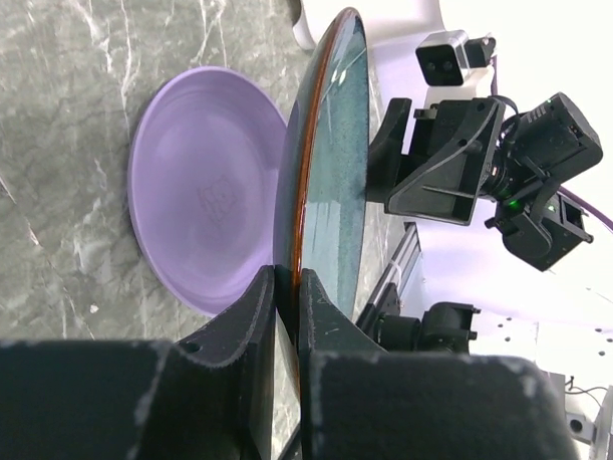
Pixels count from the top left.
depth at the point at (561, 137) = 0.34 metres.
the point at (104, 219) depth value = 0.25 metres.
the point at (219, 127) distance from viewpoint = 0.33 metres.
the point at (448, 299) observed depth = 0.91 metres.
